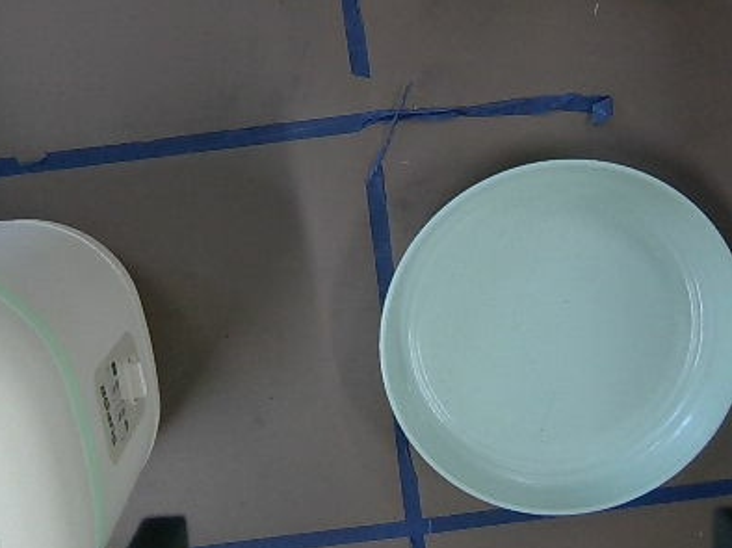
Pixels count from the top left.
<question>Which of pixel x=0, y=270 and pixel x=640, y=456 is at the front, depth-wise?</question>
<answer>Pixel x=0, y=270 is closer to the camera.</answer>
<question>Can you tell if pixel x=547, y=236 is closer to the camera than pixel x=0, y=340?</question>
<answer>no</answer>
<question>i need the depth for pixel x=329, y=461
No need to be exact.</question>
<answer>The depth is 51 cm.</answer>
